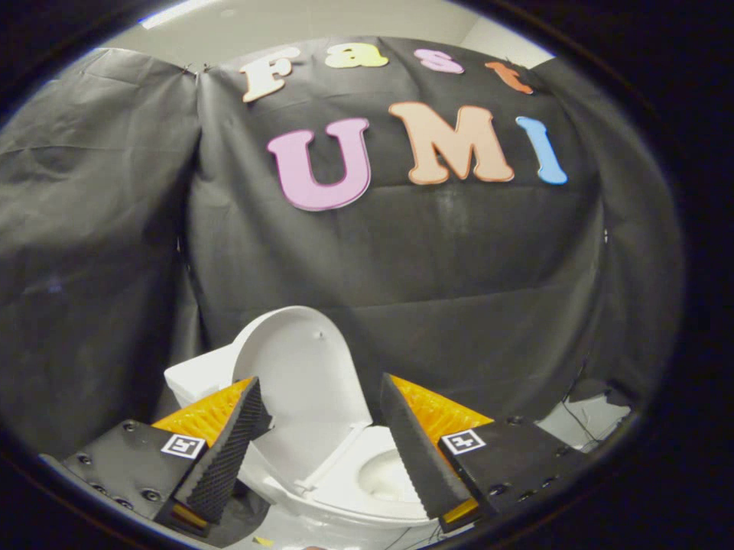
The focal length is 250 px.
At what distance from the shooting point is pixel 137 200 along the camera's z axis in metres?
0.435

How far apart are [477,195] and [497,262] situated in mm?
237

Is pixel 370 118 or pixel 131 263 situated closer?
pixel 131 263

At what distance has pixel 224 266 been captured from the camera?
719mm

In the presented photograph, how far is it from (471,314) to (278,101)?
3.452 ft

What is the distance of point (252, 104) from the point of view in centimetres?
65.3

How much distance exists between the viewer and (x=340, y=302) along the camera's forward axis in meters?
0.731

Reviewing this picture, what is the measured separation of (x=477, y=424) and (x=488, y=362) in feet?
2.543

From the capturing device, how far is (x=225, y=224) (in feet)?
2.350

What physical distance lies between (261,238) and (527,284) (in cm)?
88.5

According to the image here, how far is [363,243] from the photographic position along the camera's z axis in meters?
0.715

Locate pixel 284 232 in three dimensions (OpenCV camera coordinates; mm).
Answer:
(-246, -150, 717)

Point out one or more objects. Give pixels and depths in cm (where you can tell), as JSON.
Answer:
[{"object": "tank", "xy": [200, 378]}, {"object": "seat", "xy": [365, 451], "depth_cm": 40.6}, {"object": "bowl", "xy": [384, 477]}, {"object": "white toilet", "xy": [319, 473]}]

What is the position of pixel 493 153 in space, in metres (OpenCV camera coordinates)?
(0.422, -0.440, 0.632)

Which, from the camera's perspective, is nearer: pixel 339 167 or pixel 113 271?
pixel 113 271

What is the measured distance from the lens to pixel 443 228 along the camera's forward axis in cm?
70.0

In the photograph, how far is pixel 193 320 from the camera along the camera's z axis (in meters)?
0.656
